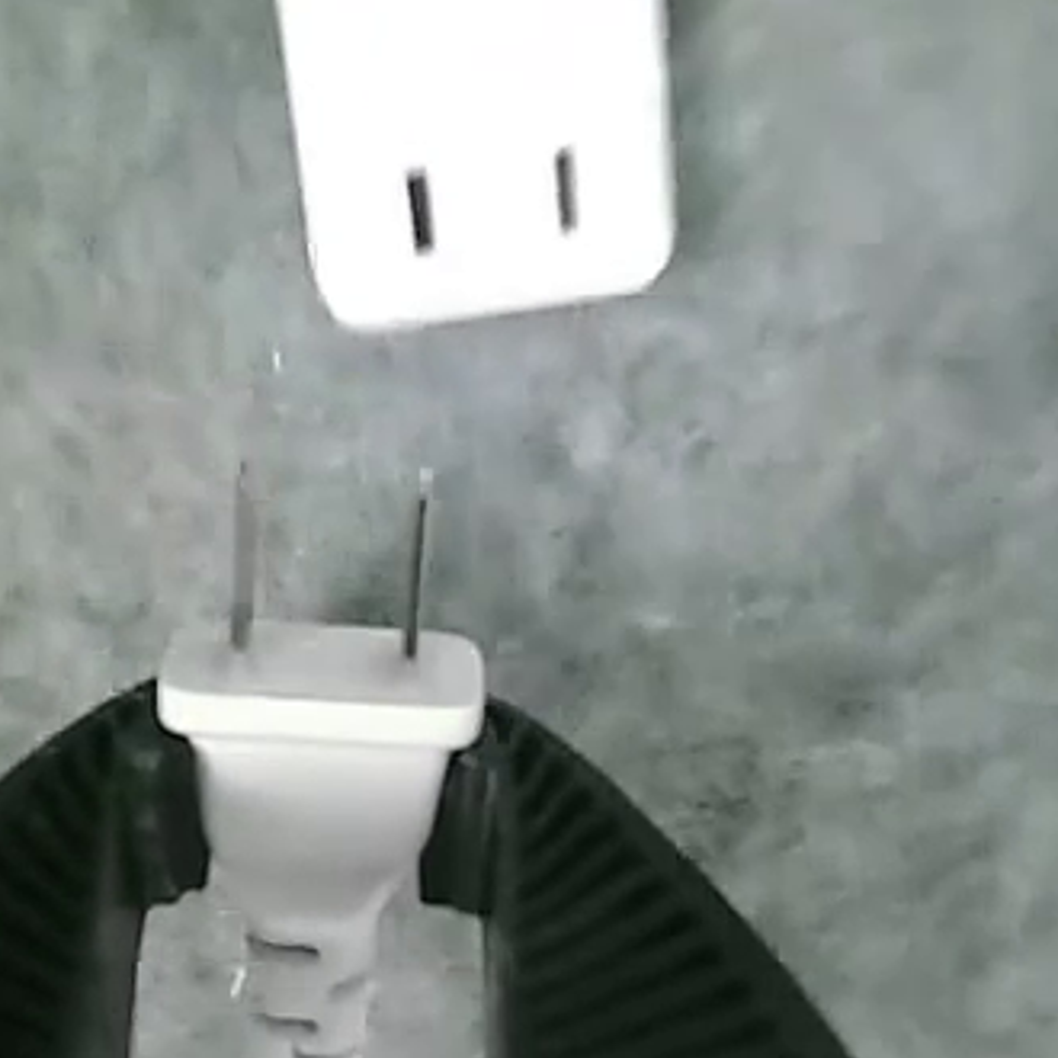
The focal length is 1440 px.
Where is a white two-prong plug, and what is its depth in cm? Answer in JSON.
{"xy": [322, 726], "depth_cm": 12.1}
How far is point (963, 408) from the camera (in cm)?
15.4
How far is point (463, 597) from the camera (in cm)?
16.0
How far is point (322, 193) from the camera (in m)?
0.123
